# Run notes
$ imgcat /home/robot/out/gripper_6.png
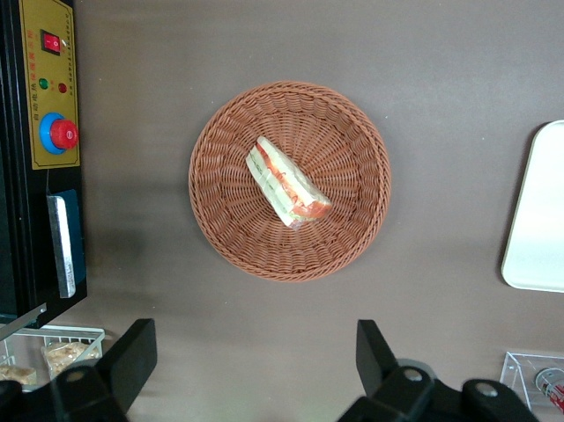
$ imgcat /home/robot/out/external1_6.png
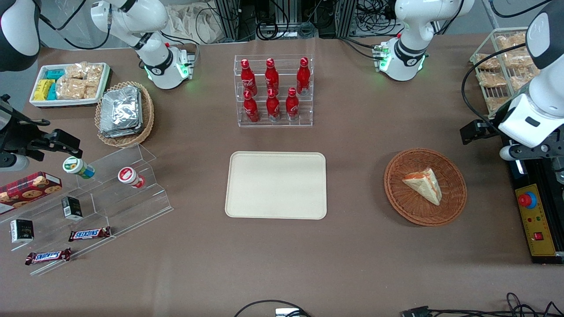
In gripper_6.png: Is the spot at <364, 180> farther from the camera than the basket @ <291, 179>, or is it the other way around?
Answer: That would be the spot at <364, 180>.
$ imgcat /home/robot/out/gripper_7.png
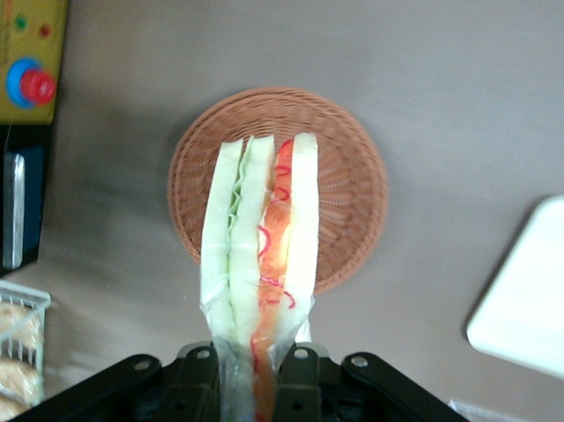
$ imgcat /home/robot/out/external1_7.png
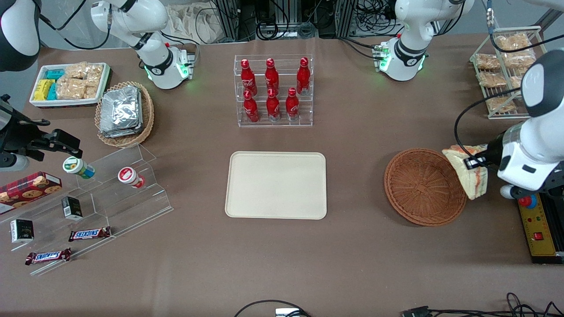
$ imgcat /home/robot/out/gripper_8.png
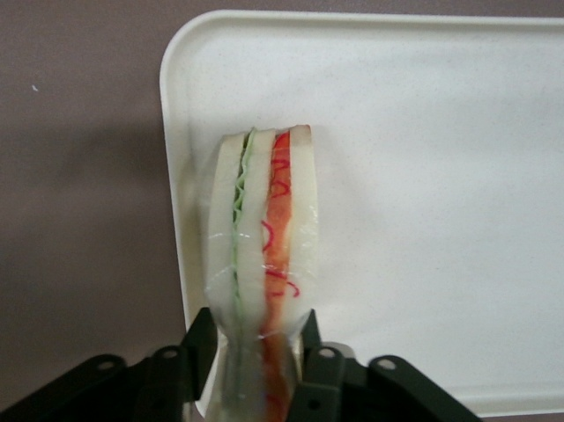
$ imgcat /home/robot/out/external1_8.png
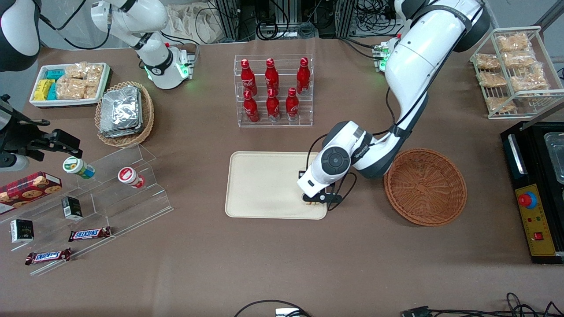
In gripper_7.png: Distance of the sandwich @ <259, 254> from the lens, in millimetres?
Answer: Roughly 130 millimeters.
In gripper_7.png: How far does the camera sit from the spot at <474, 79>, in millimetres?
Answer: That's 443 millimeters.
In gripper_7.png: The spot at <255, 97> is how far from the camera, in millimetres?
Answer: 419 millimeters or so.
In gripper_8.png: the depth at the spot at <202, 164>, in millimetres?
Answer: 191 millimeters.
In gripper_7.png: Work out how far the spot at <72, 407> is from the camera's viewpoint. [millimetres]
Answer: It's about 91 millimeters away.
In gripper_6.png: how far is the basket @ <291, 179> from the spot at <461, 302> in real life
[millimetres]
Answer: Straight line: 375 millimeters.
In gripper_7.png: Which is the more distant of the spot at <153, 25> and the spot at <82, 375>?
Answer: The spot at <82, 375> is the farther one.
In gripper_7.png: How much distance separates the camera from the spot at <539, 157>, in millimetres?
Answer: Roughly 465 millimeters.
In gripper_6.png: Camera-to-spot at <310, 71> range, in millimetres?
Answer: Approximately 507 millimeters.
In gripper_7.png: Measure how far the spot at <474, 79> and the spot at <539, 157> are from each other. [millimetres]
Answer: Just about 144 millimeters.
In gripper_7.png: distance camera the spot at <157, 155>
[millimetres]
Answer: It's about 510 millimeters away.
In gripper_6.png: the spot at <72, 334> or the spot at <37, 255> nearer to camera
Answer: The spot at <37, 255> is nearer the lens.
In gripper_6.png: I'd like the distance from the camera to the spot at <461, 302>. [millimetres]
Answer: Depth: 578 millimeters.
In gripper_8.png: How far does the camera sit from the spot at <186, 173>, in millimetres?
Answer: Its depth is about 191 millimeters.
